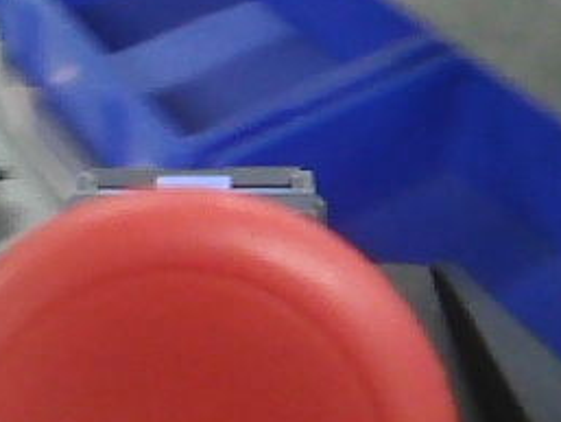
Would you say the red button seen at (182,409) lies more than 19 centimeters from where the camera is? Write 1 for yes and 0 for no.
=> 0
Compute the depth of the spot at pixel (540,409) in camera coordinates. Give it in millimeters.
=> Roughly 95 millimeters.
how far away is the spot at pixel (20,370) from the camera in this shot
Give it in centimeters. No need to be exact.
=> I'd estimate 8 centimeters.
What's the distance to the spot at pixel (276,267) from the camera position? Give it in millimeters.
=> It's about 84 millimeters away.
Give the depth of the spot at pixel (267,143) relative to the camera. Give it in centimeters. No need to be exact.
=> Approximately 94 centimeters.
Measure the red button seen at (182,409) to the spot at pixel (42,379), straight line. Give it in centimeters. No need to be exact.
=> Straight line: 1 centimeter.
